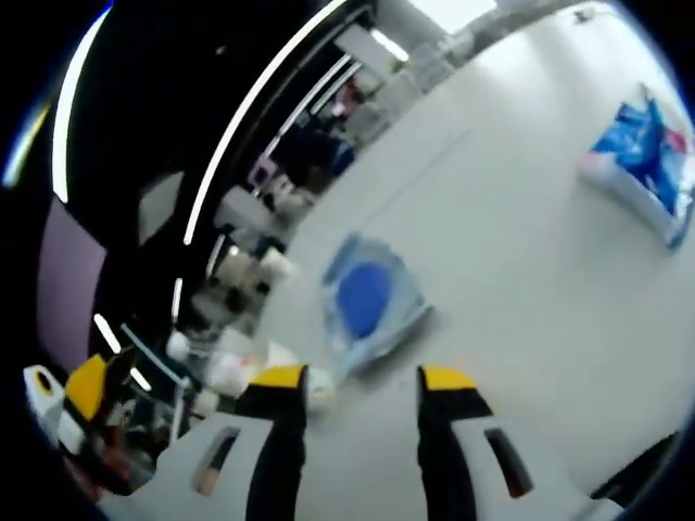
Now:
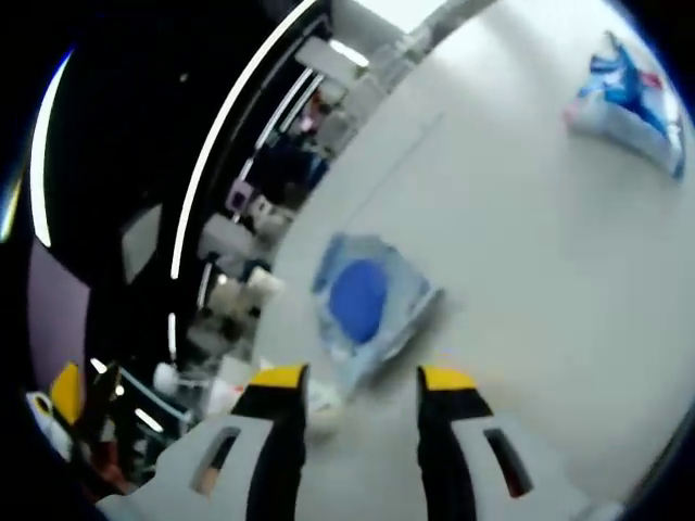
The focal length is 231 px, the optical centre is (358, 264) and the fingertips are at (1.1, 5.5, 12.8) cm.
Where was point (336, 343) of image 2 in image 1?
[337, 335]
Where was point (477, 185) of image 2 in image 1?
[484, 213]
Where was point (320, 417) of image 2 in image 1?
[314, 398]
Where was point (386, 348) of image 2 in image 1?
[378, 347]
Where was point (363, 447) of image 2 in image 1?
[351, 431]
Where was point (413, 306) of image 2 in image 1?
[408, 315]
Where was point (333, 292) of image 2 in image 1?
[341, 288]
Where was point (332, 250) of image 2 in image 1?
[346, 248]
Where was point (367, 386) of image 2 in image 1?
[358, 377]
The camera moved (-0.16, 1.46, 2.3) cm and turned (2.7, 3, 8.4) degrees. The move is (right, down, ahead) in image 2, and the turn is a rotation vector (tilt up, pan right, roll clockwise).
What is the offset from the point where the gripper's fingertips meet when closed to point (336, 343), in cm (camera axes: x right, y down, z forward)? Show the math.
Same point in image 1: (337, 335)
Lens distortion: small
Corrected for the turn = (337, 335) rotated by (-2.7, -3, -8.4) degrees = (336, 351)
Parallax in y = 351 - 343 = 8 px, too small to triangulate
Depth ~ 23.0 cm
Right of the camera ~ -2.3 cm
Down from the camera ~ 8.2 cm
Offset = (right, down, depth) - fingertips = (-2.3, 8.2, 23.0) - (1.1, 5.5, 12.8) = (-3.4, 2.7, 10.2) cm
Between the fingers? no
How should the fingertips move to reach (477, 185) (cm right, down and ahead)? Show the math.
Same point in image 1: (484, 213)
Lens distortion: too large to triangulate
Depth ~ 17.0 cm
Right of the camera ~ 10.1 cm
Down from the camera ~ -6.8 cm
Offset = (right, down, depth) - fingertips = (10.1, -6.8, 17.0) - (1.1, 5.5, 12.8) = (9.0, -12.3, 4.2) cm
Between the fingers? no
